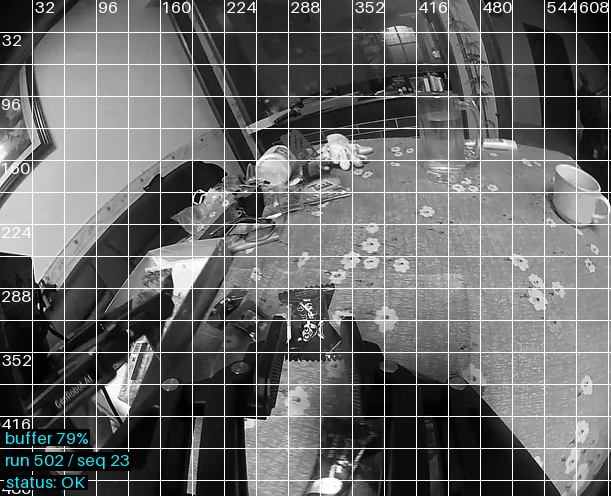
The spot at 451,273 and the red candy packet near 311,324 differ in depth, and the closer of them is the red candy packet near 311,324.
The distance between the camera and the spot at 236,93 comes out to 1162 mm.
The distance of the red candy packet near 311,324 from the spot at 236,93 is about 1595 mm.
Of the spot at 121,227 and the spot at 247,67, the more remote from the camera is the spot at 247,67.
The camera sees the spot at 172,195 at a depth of 1183 mm.
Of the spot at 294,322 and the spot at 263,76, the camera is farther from the spot at 263,76.
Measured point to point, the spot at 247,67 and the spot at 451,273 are 1726 mm apart.
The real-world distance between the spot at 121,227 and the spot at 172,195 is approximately 373 mm.
